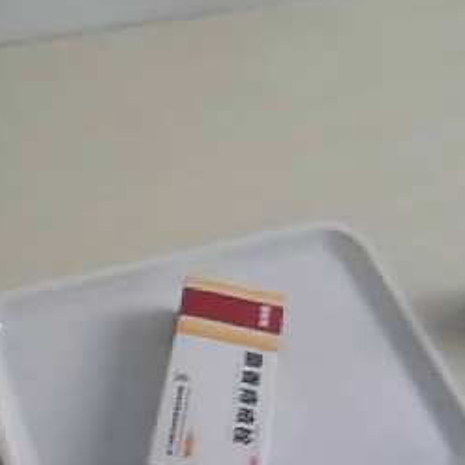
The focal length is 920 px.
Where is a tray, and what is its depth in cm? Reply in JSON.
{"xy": [379, 437], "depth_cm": 51.6}
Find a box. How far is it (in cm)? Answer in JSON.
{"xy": [212, 437], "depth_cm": 46.7}
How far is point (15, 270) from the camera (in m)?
0.553
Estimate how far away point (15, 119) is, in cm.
62.5
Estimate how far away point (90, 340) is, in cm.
52.9
